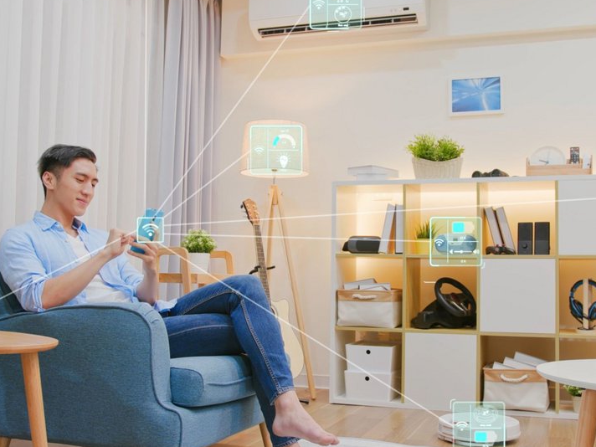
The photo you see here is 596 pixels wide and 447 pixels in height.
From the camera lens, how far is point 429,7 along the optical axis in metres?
4.20

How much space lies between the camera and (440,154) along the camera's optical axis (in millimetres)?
3816

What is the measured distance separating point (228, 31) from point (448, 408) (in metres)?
2.60

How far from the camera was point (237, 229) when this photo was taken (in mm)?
4555

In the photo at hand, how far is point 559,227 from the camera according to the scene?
357 cm

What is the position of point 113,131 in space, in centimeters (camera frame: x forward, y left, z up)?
(372, 93, 46)

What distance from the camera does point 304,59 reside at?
4500 mm

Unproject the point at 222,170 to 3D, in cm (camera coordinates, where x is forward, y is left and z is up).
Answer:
(461, 47, 33)

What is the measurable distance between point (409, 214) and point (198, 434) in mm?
2124

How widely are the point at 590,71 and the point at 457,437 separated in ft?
7.18

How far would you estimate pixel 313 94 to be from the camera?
448 cm

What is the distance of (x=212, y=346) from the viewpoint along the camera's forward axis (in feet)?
7.48

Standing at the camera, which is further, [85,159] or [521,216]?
[521,216]

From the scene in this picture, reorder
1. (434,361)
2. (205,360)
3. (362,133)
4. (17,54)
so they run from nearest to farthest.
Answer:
1. (205,360)
2. (17,54)
3. (434,361)
4. (362,133)

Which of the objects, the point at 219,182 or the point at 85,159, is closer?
the point at 85,159

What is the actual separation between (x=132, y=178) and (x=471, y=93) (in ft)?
6.28

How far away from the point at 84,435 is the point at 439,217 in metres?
2.44

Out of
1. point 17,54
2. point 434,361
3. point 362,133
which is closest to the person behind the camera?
point 17,54

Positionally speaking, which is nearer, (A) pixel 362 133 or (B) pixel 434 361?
(B) pixel 434 361

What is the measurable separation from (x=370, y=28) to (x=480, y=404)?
7.05 ft

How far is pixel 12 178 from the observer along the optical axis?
303 cm

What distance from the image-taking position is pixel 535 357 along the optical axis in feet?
12.1

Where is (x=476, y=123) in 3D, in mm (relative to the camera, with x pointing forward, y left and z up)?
(4135, -997, 558)
